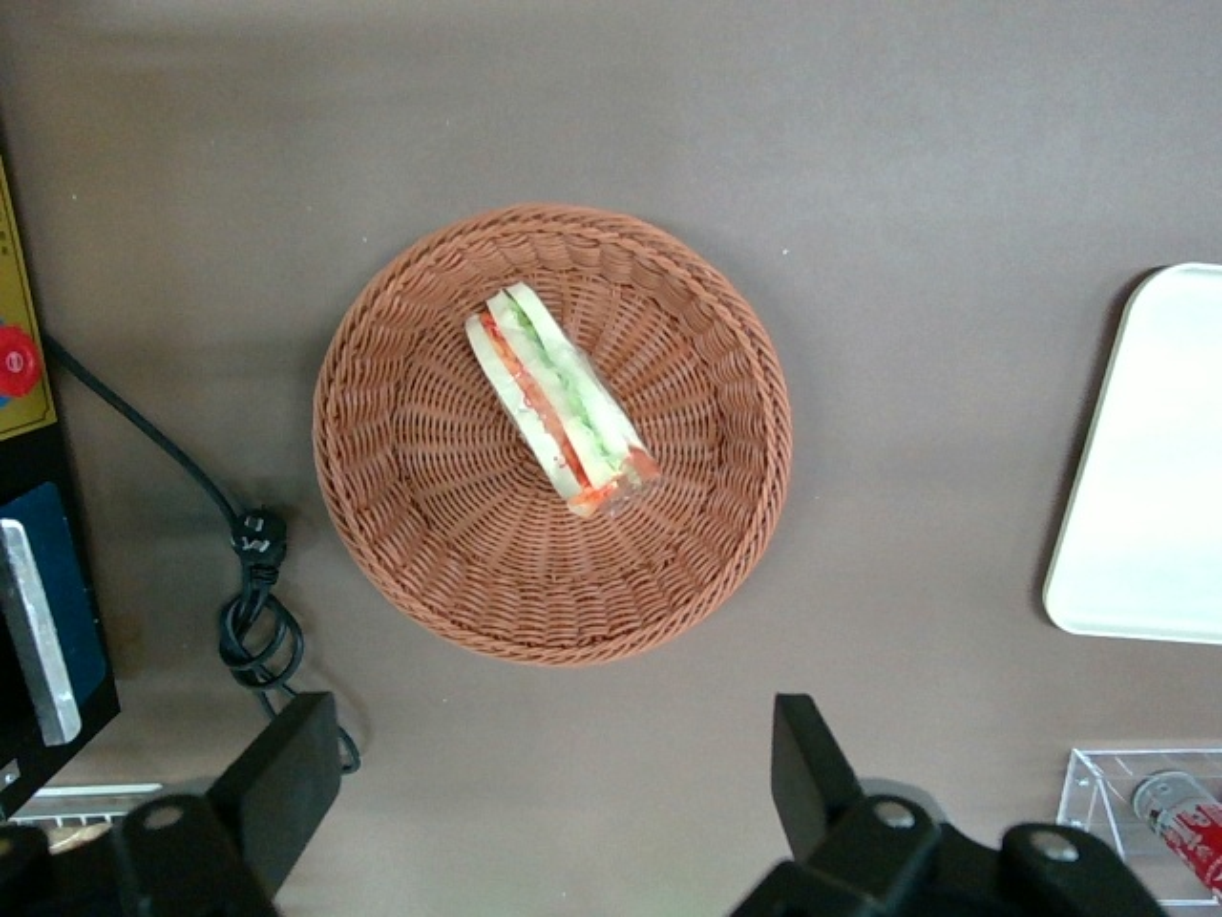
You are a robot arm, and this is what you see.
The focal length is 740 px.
Would a negative result for the width of the bare basket located at [447, 514] minus the width of the sandwich indicate a calculation mistake? Answer in JSON.

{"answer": "yes"}

False or true: the bare basket located at [447, 514] is not smaller than the sandwich in real life? Answer in JSON.

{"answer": "true"}

